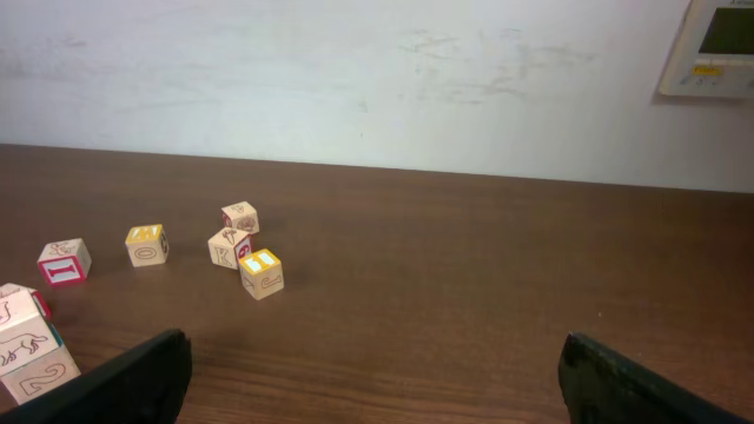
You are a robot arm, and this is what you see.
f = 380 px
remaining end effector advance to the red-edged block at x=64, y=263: 23.4 centimeters.
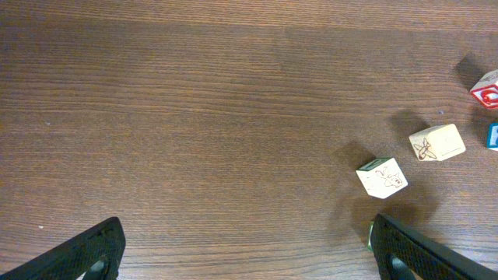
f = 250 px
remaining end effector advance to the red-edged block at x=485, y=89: 20.1 centimeters.
